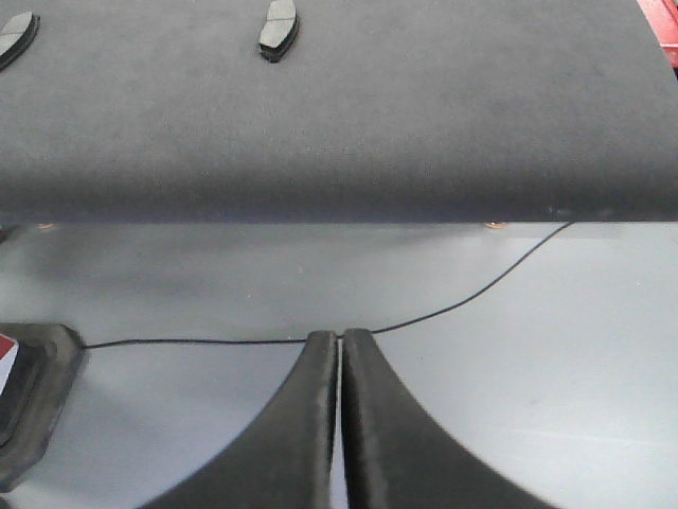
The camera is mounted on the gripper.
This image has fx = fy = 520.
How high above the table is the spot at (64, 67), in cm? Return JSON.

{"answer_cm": 0.0}

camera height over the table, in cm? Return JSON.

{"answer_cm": 33.0}

